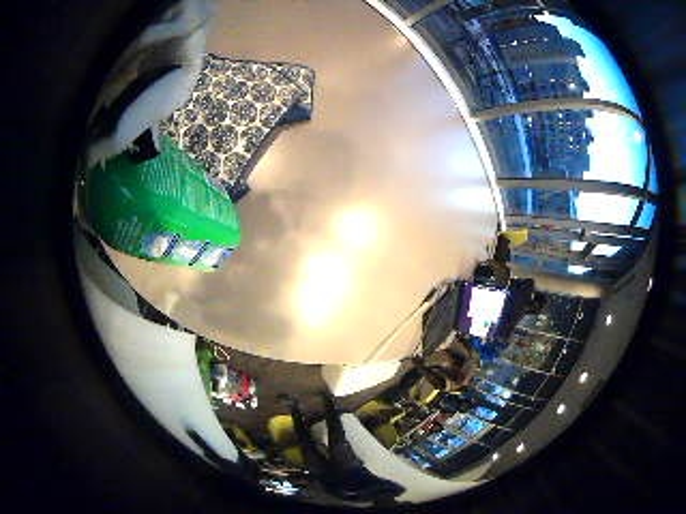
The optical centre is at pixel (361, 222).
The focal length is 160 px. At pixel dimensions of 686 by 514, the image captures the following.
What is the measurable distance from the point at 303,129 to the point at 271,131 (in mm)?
54

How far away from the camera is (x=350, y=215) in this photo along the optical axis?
1.010 ft

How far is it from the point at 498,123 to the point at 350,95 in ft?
10.030

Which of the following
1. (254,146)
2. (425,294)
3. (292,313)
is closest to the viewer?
(254,146)

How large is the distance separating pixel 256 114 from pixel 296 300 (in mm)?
306

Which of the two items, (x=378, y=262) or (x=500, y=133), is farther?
(x=500, y=133)

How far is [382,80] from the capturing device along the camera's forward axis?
32.4 cm

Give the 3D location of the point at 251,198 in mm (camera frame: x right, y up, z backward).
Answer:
(-169, 25, -211)

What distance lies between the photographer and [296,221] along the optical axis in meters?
0.252

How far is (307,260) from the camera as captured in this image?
0.266 m

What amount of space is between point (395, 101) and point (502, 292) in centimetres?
78.5

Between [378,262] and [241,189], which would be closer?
[241,189]

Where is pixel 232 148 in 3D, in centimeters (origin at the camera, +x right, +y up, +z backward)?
(-17.0, 8.5, -16.0)

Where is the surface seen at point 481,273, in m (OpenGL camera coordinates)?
(0.660, -0.330, -0.754)

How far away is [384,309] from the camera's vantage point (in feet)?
1.262

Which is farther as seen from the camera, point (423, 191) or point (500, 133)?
point (500, 133)

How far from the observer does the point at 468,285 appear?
59.7 centimetres

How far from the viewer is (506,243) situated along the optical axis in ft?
5.745

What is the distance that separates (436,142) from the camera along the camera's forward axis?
1.495 ft

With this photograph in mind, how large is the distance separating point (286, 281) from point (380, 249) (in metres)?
0.207

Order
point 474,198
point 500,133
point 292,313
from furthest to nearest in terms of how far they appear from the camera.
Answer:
point 500,133
point 474,198
point 292,313

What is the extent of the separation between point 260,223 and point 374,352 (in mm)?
463

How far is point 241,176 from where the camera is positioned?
0.184 m
